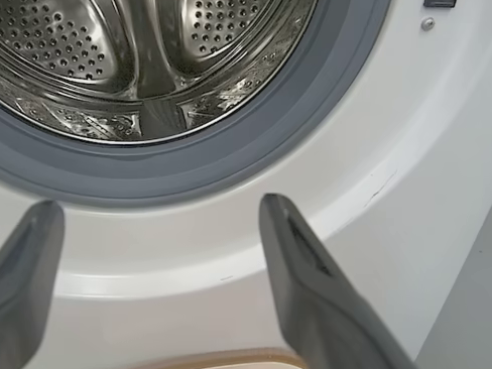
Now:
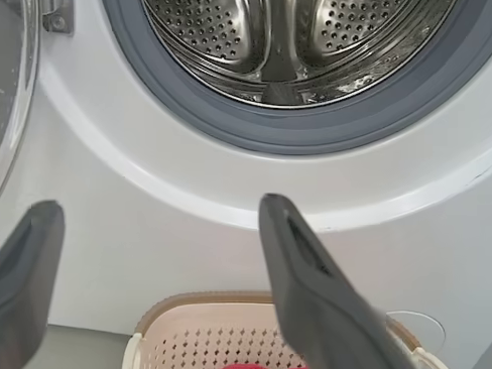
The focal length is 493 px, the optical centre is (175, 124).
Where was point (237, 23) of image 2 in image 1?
[96, 38]
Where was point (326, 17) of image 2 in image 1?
[193, 19]
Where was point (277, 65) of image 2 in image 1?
[152, 75]
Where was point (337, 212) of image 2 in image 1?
[229, 256]
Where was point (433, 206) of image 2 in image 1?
[332, 233]
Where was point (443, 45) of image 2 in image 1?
[313, 51]
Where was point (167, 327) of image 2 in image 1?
out of view
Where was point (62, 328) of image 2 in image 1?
out of view
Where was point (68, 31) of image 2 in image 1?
out of view
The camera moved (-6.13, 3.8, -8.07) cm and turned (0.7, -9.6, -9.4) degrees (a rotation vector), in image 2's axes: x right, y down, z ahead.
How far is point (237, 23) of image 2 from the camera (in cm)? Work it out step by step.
Same point in image 1: (96, 38)
Lens distortion: small
Corrected for the turn = (96, 38) rotated by (-0.7, 9.6, 9.4) degrees = (193, 40)
Shift in x = 193 − 237 = -44 px
Pixels from centre = 193 − 175 = 18 px
Depth = (focal length × move right − pixels from centre × move ahead) ÷ shift = (493 × (-6.13) − 18 × (-8.07)) ÷ (-44) = (-3022.09 − (-145.26)) ÷ (-44) = -2876.83 ÷ (-44) = 65.4 cm
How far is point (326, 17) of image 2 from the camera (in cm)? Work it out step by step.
Same point in image 1: (193, 19)
Lens distortion: small
Corrected for the turn = (193, 19) rotated by (-0.7, 9.6, 9.4) degrees = (293, 34)
Shift in x = 293 − 326 = -33 px
Pixels from centre = 293 − 175 = 118 px
Depth = (focal length × move right − pixels from centre × move ahead) ÷ shift = (493 × (-6.13) − 118 × (-8.07)) ÷ (-33) = (-3022.09 − (-952.26)) ÷ (-33) = -2069.83 ÷ (-33) = 62.7 cm
